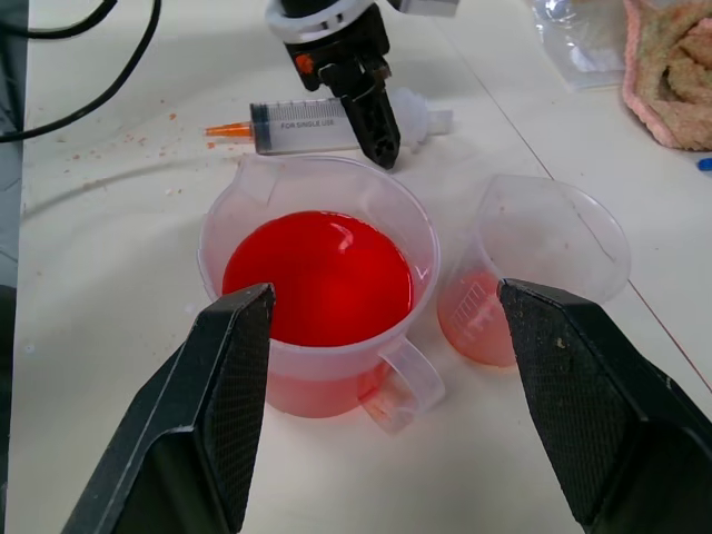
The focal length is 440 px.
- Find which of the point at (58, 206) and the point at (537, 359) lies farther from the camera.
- the point at (58, 206)
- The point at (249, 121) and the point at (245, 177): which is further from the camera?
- the point at (249, 121)
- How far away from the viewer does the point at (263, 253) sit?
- 20.0 centimetres
